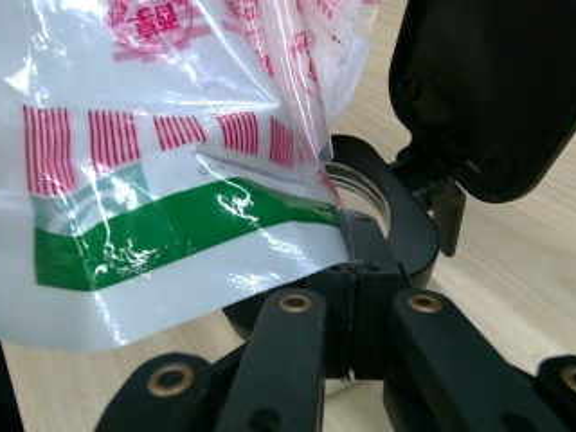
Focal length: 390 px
### Given the small jar at (x=373, y=191) and the spot at (x=575, y=288), return the one farther from the camera. Reply in plain English.
Ranking the small jar at (x=373, y=191) and the spot at (x=575, y=288) by depth, the farther comes out as the spot at (x=575, y=288).

### How far is the spot at (x=440, y=173) from where the picture was taken? Reply in plain English.
The spot at (x=440, y=173) is at a depth of 0.135 metres.

### ok so the spot at (x=560, y=26) and the spot at (x=384, y=107), which one is further away from the camera in this shot
Reply in plain English.
For the spot at (x=560, y=26) versus the spot at (x=384, y=107), the deeper object is the spot at (x=384, y=107).

### How do the spot at (x=378, y=166) and the spot at (x=348, y=285) compare, which is closer to the camera? Reply in plain English.
Between the spot at (x=378, y=166) and the spot at (x=348, y=285), the one more in the foreground is the spot at (x=348, y=285).

### At what distance from the camera does the spot at (x=517, y=285) appear? Reply in plain English.
Relative to the camera, the spot at (x=517, y=285) sits at a depth of 0.193 metres.

